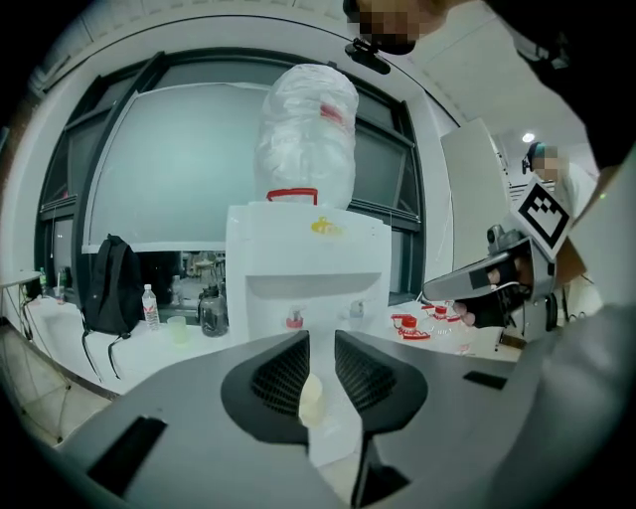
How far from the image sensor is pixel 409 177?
4.003 ft

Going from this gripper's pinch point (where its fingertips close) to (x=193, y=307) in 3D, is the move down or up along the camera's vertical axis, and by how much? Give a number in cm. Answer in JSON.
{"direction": "down", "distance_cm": 25.4}

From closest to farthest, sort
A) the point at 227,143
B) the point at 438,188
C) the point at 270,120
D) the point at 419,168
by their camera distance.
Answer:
the point at 270,120 < the point at 227,143 < the point at 438,188 < the point at 419,168

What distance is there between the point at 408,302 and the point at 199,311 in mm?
1401

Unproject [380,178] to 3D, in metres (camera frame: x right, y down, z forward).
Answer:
(0.517, -0.668, 1.167)

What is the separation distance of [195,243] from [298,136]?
0.76m

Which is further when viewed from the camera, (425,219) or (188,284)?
(425,219)

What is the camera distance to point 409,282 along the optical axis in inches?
50.51

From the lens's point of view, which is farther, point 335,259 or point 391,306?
point 391,306

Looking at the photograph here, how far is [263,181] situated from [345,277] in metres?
0.24

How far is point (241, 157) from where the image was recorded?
2.358 feet

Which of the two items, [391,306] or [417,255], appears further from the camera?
[417,255]

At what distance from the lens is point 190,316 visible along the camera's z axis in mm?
594

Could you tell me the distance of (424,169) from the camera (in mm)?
1126

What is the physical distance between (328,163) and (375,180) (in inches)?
43.43

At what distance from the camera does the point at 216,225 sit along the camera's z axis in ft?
2.29

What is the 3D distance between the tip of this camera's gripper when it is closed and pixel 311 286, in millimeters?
116

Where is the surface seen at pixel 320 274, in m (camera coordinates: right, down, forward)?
(0.000, 0.029, 0.221)

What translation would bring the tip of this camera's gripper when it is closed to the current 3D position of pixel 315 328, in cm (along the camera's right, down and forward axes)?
(-1.6, 7.5, 13.6)

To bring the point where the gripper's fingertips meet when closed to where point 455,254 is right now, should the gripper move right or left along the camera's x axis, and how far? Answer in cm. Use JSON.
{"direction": "right", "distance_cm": 102.2}

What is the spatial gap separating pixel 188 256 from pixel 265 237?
0.82 m

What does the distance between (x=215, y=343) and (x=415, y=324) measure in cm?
85.0

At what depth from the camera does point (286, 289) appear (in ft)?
0.69

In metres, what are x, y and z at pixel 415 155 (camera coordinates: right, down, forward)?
(0.928, -0.972, 1.154)

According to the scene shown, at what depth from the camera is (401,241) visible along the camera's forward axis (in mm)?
1389

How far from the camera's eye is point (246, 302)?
18.7 centimetres

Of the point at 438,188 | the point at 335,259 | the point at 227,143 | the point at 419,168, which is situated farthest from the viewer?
the point at 419,168
